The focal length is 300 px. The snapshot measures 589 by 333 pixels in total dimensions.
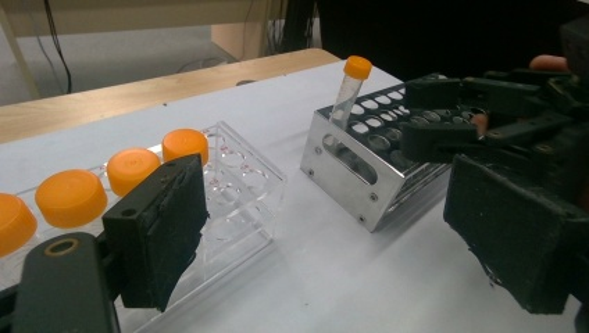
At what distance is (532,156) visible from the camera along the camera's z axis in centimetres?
14.7

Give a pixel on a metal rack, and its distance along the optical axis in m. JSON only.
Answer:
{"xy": [361, 172], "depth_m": 0.269}

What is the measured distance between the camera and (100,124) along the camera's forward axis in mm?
320

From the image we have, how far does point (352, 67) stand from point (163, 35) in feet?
7.757

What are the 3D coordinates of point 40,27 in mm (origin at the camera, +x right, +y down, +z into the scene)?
(-947, -523, 1121)

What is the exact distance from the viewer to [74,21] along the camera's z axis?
1.184m

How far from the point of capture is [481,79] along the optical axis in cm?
22.0

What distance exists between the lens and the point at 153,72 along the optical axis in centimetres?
176.8

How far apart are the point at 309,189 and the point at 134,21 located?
1.416 m

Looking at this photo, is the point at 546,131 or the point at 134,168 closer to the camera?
the point at 134,168

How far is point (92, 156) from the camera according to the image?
0.937 feet

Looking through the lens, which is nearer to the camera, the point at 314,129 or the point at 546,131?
the point at 546,131

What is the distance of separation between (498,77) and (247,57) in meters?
1.787

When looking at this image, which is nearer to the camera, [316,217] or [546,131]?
[546,131]

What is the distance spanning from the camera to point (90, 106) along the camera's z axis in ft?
1.220

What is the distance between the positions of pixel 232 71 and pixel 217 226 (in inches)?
14.86

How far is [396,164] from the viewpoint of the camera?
24.1 centimetres

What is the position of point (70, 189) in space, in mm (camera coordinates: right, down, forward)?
(-83, 8, 110)
